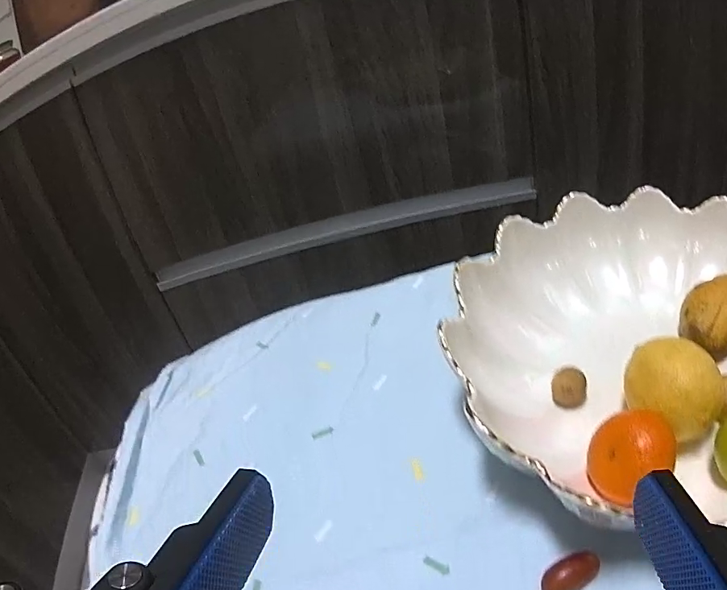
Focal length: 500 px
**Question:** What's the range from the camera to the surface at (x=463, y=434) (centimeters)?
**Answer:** 28.6 centimeters

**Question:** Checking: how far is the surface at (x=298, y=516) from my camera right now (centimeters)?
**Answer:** 26.4 centimeters

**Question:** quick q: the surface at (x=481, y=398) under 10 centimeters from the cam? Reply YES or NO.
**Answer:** NO

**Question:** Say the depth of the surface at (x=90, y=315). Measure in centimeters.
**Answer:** 74.9 centimeters

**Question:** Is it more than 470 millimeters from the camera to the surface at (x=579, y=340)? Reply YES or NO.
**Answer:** NO

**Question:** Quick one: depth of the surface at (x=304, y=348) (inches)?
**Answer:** 15.3 inches

